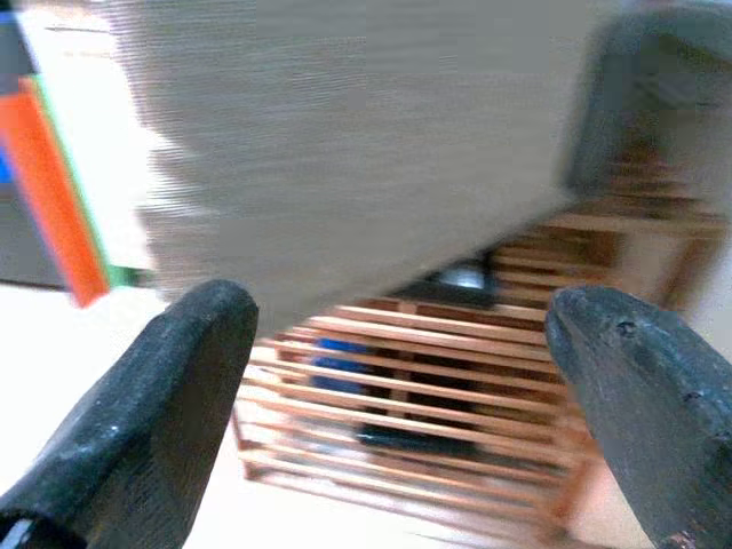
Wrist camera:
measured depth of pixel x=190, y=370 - 7 centimeters
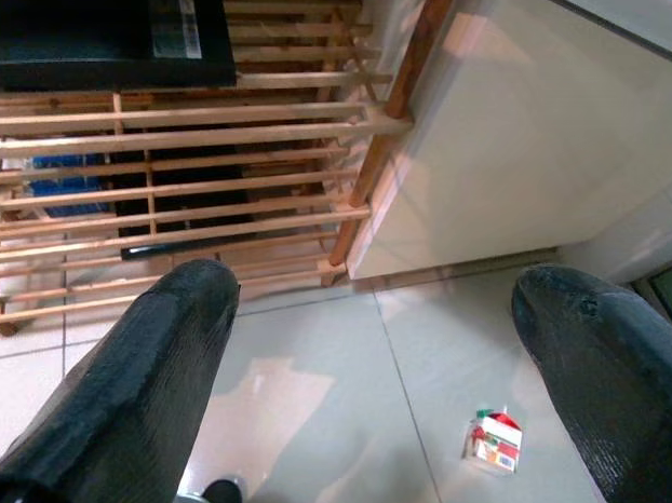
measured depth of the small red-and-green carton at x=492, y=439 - 77 centimeters
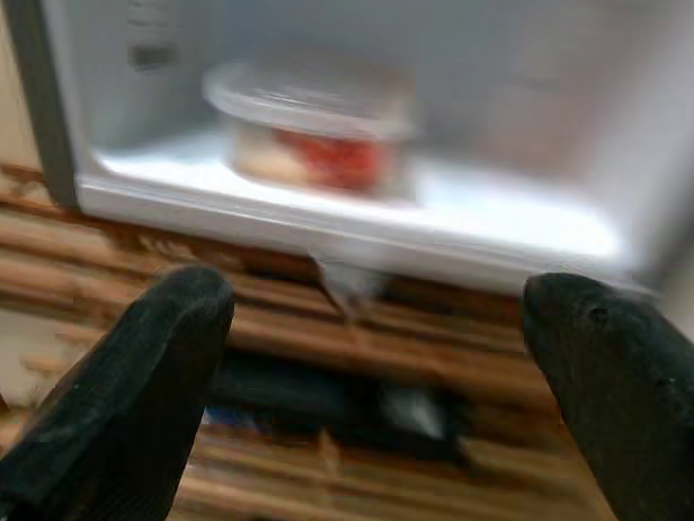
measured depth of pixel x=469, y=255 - 32 centimeters
